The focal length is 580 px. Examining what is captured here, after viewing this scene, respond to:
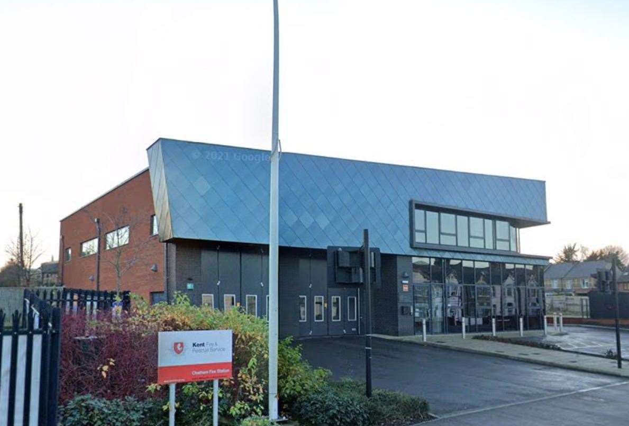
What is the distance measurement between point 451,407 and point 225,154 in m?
16.7

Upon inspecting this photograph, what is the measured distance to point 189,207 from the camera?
967 inches

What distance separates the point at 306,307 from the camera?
2930 centimetres

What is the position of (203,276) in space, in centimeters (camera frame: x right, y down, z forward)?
(-488, 280, 2551)

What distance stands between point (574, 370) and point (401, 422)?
12.0 meters

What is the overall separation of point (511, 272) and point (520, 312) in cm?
256

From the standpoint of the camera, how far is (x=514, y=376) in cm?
1747

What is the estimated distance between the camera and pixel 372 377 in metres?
16.1

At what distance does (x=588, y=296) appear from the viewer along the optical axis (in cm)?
4703

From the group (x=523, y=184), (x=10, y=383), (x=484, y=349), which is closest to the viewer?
(x=10, y=383)

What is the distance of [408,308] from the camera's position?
30313mm

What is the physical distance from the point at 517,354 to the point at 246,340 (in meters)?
16.1

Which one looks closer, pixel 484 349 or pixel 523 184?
pixel 484 349

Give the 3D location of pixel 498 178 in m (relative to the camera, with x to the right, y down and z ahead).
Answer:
(11.31, -2.15, 35.51)

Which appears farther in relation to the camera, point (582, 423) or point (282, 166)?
point (282, 166)

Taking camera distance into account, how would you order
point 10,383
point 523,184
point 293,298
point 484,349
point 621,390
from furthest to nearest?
point 523,184 → point 293,298 → point 484,349 → point 621,390 → point 10,383

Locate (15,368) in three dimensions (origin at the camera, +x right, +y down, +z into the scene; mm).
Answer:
(-2578, 1342, 4997)

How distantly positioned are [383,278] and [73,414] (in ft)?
82.0

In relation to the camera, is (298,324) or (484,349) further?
(298,324)

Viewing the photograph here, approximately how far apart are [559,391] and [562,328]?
25376mm

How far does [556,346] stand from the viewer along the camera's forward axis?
2533 cm

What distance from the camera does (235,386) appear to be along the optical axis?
9.42 m

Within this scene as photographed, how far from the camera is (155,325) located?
9.52 metres
